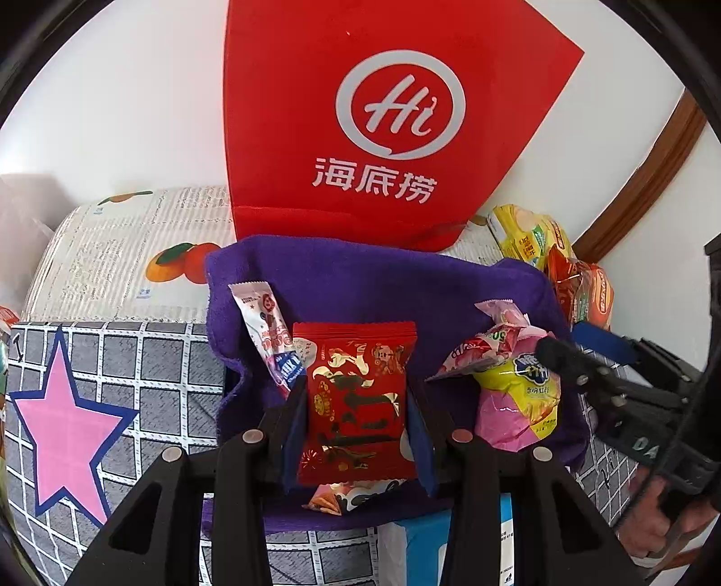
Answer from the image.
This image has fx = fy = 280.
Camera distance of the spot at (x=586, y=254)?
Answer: I'd say 47.4 centimeters.
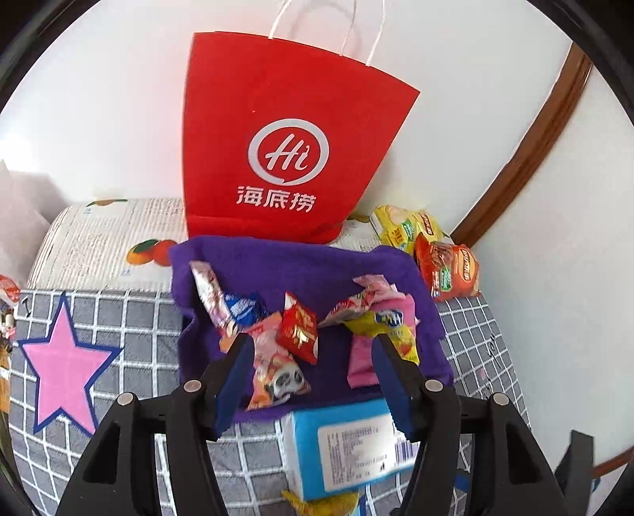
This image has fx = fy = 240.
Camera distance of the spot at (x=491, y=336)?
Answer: I'd say 40.7 centimeters.
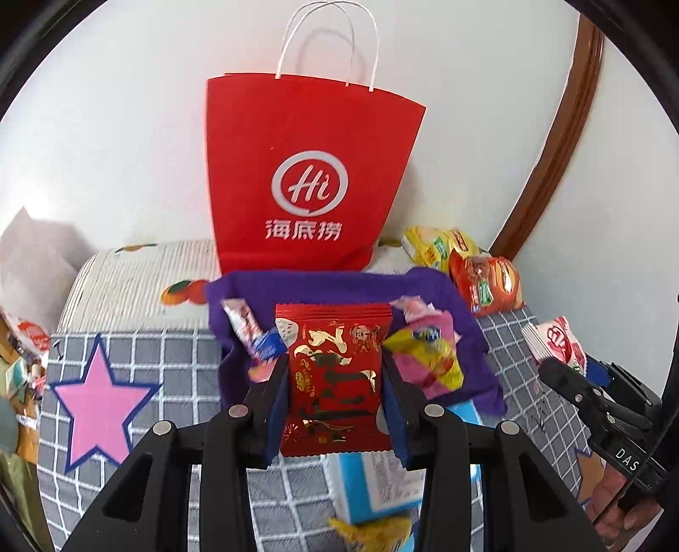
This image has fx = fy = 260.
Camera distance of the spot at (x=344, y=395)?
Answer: I'd say 10.0 centimeters.
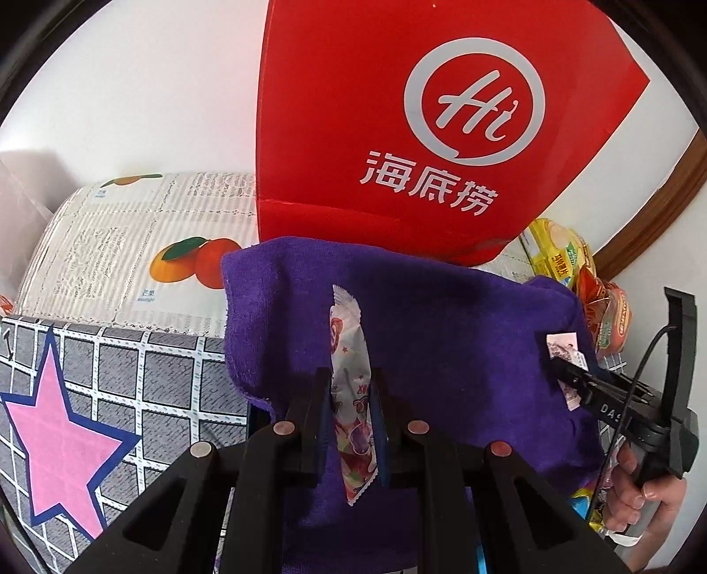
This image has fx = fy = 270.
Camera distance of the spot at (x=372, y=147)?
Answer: I'd say 13.5 centimeters.
